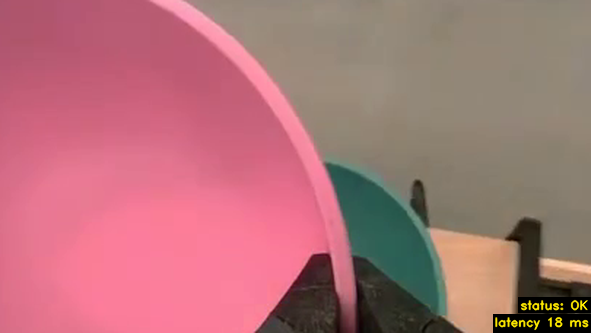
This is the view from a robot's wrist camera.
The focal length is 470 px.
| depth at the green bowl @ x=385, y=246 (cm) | 22.5 |
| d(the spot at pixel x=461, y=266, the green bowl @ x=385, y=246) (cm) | 9.5 |
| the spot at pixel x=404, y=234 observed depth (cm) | 21.3 |
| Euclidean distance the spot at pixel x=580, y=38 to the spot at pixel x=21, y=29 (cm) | 182.6 |
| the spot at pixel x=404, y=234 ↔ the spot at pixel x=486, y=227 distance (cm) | 125.5 |
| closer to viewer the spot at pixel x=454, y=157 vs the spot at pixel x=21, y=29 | spot at pixel x=21, y=29 |
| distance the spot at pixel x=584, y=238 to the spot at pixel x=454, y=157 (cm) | 42.0 |
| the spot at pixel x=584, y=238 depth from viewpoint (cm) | 127.8 |
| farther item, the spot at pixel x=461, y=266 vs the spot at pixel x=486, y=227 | spot at pixel x=486, y=227 |
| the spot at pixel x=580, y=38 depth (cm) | 158.5 |
